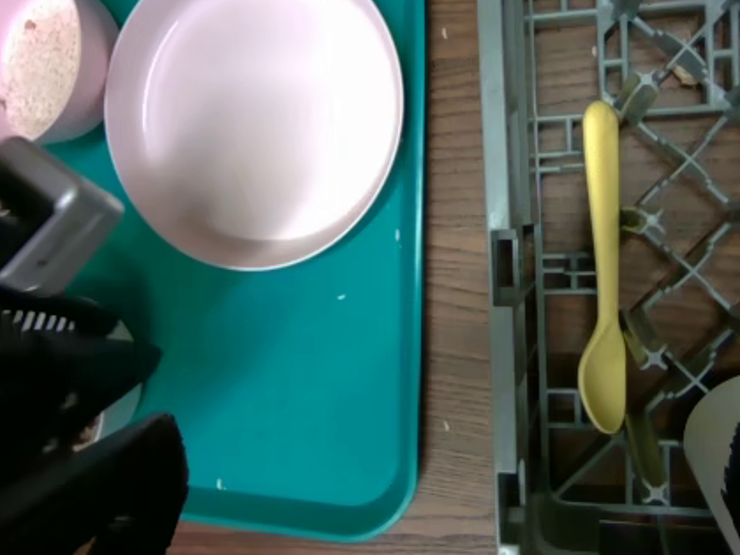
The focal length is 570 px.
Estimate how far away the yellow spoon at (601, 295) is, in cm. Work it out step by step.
True size ~ 15.2 cm
Opposite edges: (601, 103), (601, 430)
Size in pixels = 430 - 103 = 327 px
Depth = focal length * true size / size in pixels = 570 * 15.2 / 327 = 26.5 cm
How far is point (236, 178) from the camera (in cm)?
34.5
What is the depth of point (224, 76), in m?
0.344
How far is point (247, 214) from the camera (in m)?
0.345
